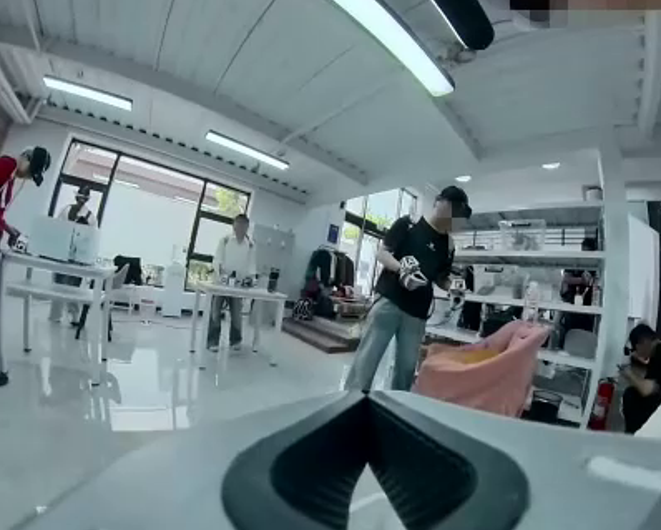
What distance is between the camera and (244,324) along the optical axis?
419.7cm

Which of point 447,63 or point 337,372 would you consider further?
point 337,372

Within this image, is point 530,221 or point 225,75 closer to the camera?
point 530,221

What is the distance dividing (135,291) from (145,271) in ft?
2.111

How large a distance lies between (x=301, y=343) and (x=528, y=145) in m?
4.066

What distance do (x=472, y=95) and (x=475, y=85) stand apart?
133 mm

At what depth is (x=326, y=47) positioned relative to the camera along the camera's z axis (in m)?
1.764

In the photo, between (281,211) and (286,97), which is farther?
(281,211)

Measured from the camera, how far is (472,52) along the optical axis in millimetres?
1157

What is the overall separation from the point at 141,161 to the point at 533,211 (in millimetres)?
5804

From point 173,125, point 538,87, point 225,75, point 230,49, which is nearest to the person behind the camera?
point 538,87

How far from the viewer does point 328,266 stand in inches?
214.97

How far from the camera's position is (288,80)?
2.255m

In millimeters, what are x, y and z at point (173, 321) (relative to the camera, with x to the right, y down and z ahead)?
(-2450, 866, 3595)

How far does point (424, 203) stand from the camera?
271.94 inches

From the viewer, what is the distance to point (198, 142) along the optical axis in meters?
3.860

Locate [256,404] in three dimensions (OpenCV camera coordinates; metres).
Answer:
(-0.568, 1.034, 1.719)

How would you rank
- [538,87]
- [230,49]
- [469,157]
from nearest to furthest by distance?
[538,87] → [230,49] → [469,157]

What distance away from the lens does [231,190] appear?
4.896m

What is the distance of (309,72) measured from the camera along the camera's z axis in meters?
2.094

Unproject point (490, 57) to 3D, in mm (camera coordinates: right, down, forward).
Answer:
(1224, -1681, 1404)

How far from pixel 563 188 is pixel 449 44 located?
5.918 m

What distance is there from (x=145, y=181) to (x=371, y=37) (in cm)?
437.8
